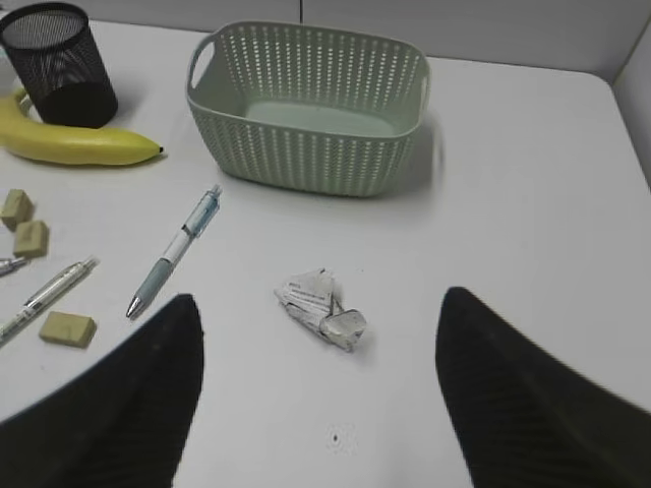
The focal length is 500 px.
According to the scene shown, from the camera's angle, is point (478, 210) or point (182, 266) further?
point (478, 210)

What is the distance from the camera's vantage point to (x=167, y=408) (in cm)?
9.6

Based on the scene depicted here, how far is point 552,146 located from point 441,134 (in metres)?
0.116

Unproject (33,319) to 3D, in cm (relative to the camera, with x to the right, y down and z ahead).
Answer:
(-22.5, 7.3, 38.5)

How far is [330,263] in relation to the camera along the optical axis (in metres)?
0.428

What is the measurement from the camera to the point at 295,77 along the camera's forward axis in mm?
536

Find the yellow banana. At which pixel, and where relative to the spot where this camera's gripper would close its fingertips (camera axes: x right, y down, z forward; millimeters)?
(76,144), offset (-230, -99, 344)

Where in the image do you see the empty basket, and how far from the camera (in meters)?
(310, 107), 0.555 meters

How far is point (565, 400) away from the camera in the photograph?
2.94 inches

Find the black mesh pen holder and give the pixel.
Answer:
(56, 63)

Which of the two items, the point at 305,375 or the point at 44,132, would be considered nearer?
the point at 305,375

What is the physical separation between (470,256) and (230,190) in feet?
0.752

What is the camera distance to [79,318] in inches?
14.74

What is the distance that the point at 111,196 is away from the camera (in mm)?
465

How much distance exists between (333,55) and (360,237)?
0.645 feet

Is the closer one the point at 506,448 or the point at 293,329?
the point at 506,448

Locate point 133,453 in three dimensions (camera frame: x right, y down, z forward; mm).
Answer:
(-31, 36, 80)

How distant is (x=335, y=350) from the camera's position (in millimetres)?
379

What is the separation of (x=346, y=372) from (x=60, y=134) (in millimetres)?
339

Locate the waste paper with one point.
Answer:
(322, 307)

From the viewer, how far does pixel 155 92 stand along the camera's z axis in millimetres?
565
